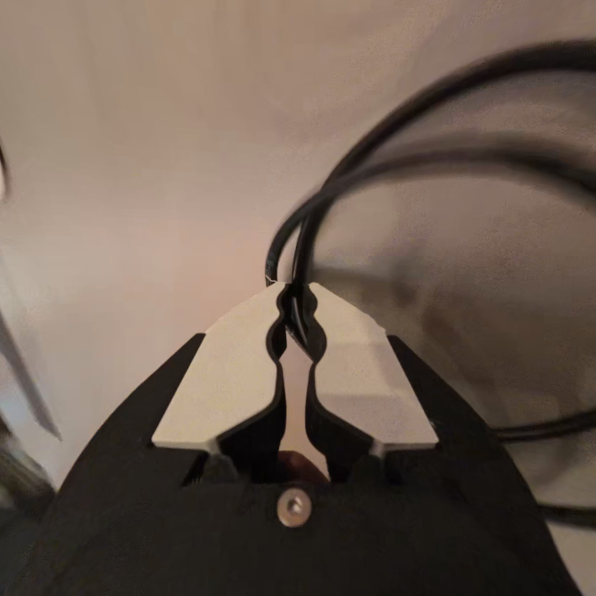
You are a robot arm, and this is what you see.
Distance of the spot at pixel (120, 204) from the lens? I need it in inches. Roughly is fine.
That's 7 inches.
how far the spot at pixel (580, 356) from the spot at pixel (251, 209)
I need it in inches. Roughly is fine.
I'd say 6 inches.
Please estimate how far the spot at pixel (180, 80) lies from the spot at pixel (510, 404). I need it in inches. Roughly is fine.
I'd say 8 inches.
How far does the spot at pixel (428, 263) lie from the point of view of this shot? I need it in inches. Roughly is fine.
Looks like 5 inches.
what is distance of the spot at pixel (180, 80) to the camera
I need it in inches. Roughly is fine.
Maybe 5 inches.
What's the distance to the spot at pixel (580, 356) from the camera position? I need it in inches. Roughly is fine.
Approximately 4 inches.
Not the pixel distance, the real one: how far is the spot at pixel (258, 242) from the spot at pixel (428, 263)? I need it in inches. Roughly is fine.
3 inches
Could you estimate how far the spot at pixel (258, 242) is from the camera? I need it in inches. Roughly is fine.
The spot at pixel (258, 242) sits about 6 inches away.
